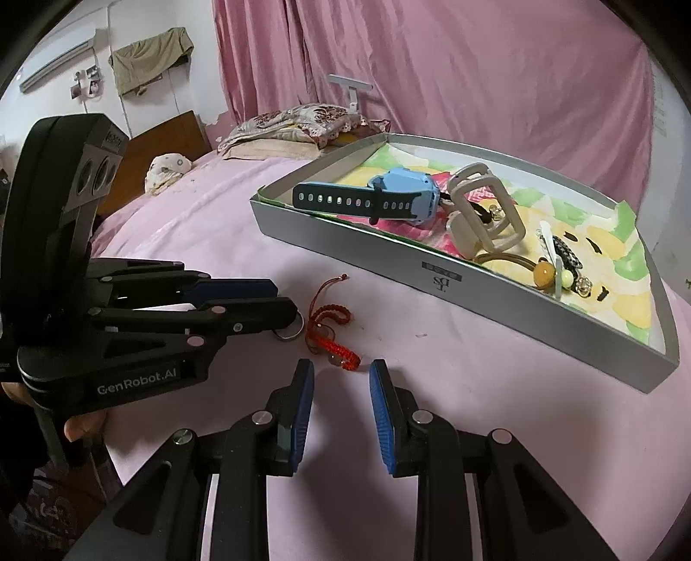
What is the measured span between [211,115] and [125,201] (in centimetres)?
106.2

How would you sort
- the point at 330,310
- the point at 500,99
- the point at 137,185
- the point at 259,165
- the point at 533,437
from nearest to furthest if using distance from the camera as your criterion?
the point at 533,437 < the point at 330,310 < the point at 259,165 < the point at 500,99 < the point at 137,185

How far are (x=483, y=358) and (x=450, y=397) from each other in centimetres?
3.0

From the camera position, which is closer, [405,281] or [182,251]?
[405,281]

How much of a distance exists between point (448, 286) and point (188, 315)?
0.131 meters

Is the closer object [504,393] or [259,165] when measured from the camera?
[504,393]

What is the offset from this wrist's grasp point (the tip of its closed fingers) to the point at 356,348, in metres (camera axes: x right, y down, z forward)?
(0.006, -0.011, 0.010)

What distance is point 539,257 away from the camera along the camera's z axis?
16.3 centimetres

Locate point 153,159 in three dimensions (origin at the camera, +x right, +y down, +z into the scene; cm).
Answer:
(-164.7, -124.1, 163.2)

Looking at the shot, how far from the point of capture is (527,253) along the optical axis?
0.168m

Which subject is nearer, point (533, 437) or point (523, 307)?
point (533, 437)

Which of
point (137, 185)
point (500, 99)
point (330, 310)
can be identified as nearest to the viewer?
point (330, 310)

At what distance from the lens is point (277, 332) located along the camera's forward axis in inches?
5.97

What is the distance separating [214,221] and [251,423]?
0.262 metres

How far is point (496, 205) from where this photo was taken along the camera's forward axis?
0.721 feet

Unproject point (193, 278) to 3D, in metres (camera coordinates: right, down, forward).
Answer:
(-0.087, -0.013, 0.139)

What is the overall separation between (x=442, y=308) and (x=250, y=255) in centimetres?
15.3

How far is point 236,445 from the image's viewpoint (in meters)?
0.061

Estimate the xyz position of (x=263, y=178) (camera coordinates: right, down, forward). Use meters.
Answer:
(-0.111, -0.174, 0.337)

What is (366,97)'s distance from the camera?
0.992 m

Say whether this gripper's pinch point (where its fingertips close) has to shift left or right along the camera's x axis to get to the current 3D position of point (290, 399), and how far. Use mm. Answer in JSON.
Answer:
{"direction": "left", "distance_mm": 19}

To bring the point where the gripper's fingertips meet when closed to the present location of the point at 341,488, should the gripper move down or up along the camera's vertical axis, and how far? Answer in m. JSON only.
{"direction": "down", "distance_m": 0.043}

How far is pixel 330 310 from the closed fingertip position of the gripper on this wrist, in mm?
43

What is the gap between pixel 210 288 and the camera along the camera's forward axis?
13.7cm

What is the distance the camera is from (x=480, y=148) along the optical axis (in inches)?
10.46

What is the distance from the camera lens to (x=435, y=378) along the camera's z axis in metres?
0.121

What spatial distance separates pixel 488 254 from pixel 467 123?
42.81 inches
